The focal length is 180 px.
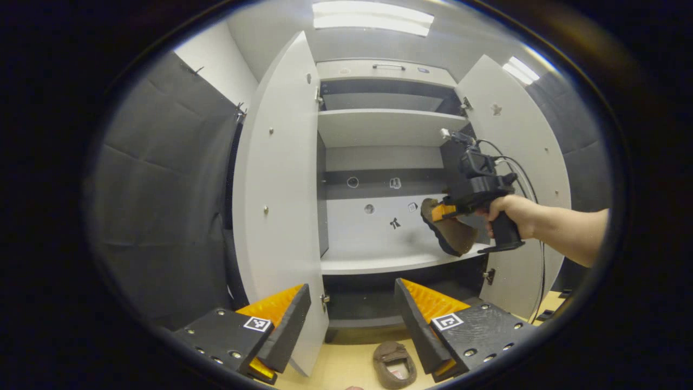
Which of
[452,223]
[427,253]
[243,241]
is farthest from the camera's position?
[427,253]

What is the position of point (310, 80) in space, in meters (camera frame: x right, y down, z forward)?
(-0.091, -0.331, 0.334)

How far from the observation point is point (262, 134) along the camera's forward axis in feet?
0.524

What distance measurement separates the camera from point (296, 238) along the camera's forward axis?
250 mm

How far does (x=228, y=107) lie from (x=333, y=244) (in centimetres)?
138.5

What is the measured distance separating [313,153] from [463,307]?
41.1cm

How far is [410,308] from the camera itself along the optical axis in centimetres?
9.5

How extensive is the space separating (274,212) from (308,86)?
348 mm

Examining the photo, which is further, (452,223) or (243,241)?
(452,223)

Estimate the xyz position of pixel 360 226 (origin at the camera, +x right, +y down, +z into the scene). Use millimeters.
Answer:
(56, 135, 685)

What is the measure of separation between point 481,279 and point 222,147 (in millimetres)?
1571

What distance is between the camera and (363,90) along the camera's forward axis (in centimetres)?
52.5

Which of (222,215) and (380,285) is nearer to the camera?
(380,285)

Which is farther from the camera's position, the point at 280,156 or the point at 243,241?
the point at 280,156

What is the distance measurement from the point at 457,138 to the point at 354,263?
42.9cm

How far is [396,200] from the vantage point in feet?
2.276

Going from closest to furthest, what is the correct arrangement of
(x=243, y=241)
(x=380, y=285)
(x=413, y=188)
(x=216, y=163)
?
(x=243, y=241), (x=380, y=285), (x=413, y=188), (x=216, y=163)

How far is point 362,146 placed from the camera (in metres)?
0.726

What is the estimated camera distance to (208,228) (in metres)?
0.759

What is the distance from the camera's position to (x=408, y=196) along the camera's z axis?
2.276 feet

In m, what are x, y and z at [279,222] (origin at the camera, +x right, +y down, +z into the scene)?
(-0.082, 0.035, 0.197)

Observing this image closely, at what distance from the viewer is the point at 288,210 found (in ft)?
0.752

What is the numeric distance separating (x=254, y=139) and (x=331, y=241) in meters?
0.602
